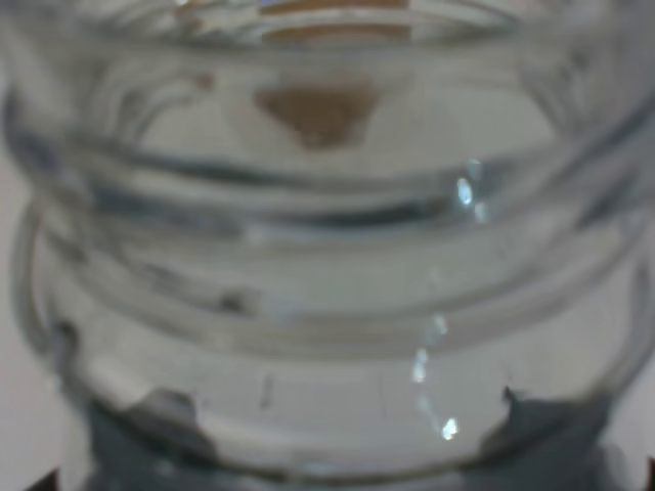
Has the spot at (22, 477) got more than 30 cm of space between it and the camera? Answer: nope
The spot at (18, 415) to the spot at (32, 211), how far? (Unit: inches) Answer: 3.1 in
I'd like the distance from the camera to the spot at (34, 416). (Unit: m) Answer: 0.214 m
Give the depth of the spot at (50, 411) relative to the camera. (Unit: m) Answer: 0.216 m
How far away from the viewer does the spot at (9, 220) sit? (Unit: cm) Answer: 24.4 cm
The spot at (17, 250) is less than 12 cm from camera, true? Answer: nope
